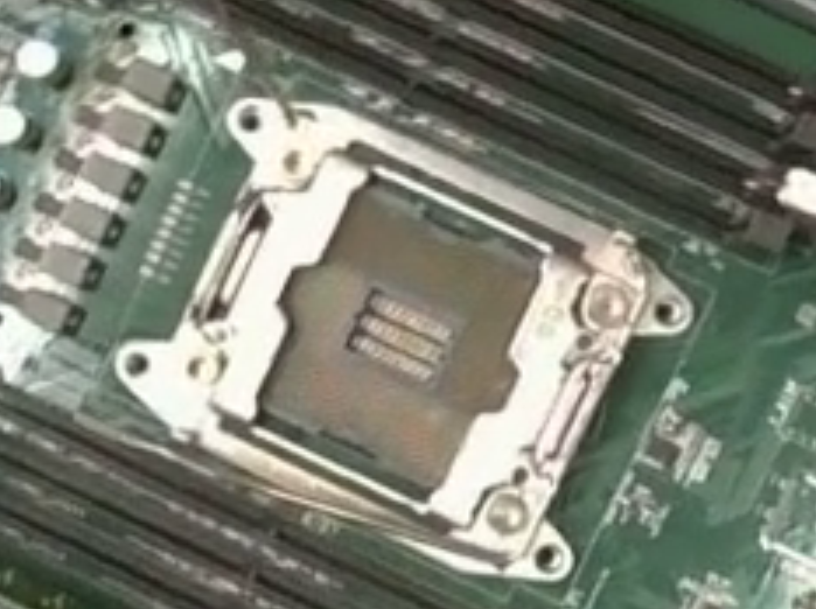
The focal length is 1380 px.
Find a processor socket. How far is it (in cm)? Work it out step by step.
Location: (404, 337)
Endpoints: (214, 253), (586, 425)
Size in the image = sqrt((586 - 214)^2 + (425 - 253)^2) = 410 px
True size: about 8.4 cm
Distance from the camera = focal length * true size / size in the image = 1380 * 8.4 / 410 = 28.3 cm
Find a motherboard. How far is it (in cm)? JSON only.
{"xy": [278, 355], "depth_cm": 28.5}
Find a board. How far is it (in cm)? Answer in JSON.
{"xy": [793, 453], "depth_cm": 28.0}
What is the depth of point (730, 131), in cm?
27.6
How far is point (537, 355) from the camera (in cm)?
28.0
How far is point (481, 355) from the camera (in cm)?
28.2
